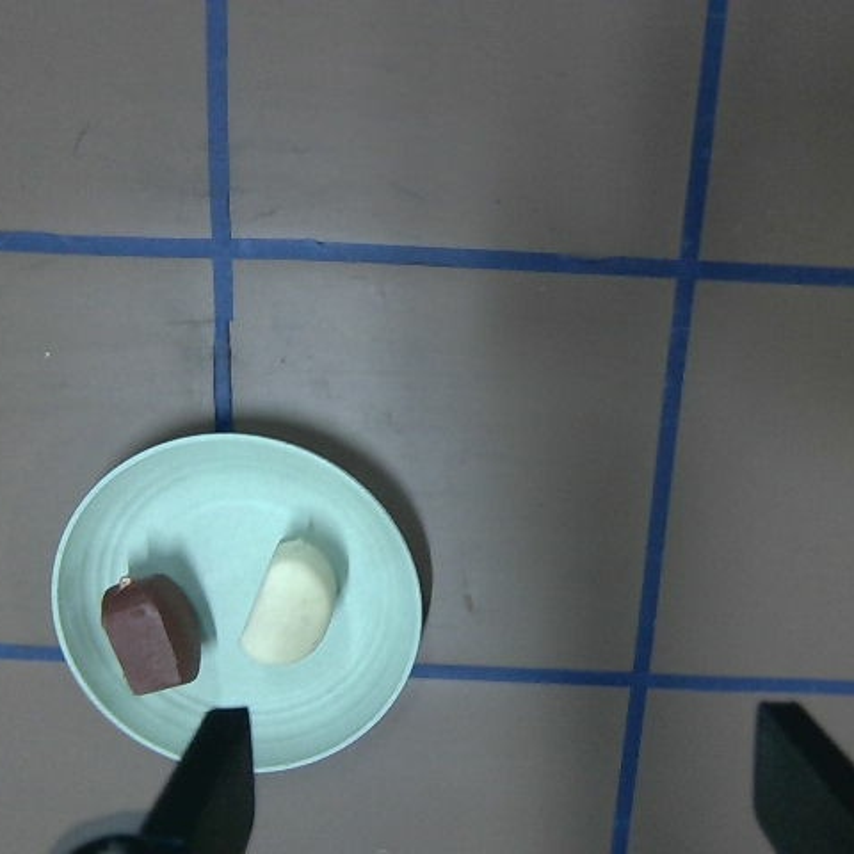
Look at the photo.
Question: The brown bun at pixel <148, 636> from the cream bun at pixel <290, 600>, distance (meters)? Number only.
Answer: 0.076

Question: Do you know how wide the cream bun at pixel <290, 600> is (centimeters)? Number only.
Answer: 4.0

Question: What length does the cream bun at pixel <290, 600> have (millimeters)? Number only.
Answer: 65

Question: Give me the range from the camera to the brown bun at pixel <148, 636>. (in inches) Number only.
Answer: 16.7

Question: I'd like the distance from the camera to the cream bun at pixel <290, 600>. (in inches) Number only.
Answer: 16.7

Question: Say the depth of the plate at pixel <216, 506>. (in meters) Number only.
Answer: 0.452

